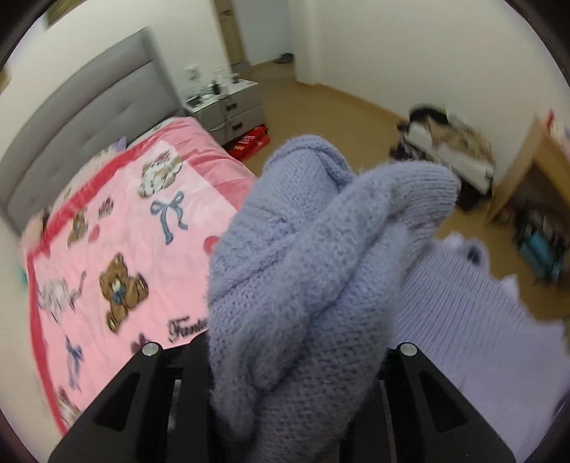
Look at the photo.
[request] Taking depth into account, what's the distance between the spot at [134, 131] and the nightstand seen at [228, 107] (millimeters)?
[reply] 613 millimeters
